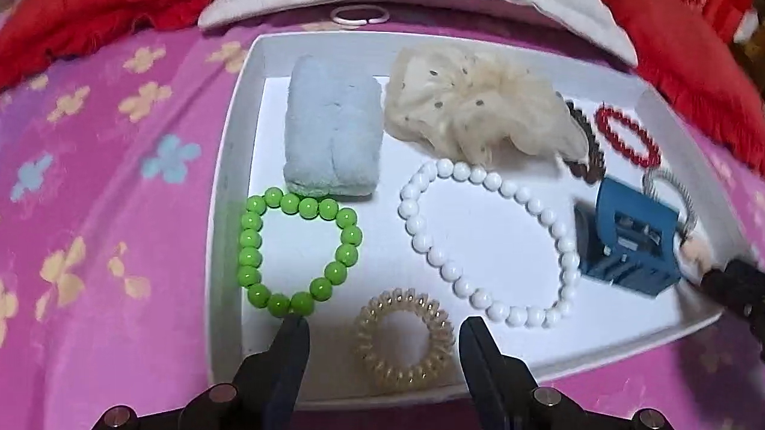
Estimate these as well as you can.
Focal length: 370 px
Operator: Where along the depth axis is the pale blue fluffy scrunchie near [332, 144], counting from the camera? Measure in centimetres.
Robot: 15.0 cm.
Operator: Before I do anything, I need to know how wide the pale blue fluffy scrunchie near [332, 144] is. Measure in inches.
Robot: 1.7 in.
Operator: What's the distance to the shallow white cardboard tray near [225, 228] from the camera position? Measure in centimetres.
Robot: 14.0 cm.
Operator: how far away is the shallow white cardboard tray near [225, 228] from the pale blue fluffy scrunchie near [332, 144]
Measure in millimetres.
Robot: 56 mm.
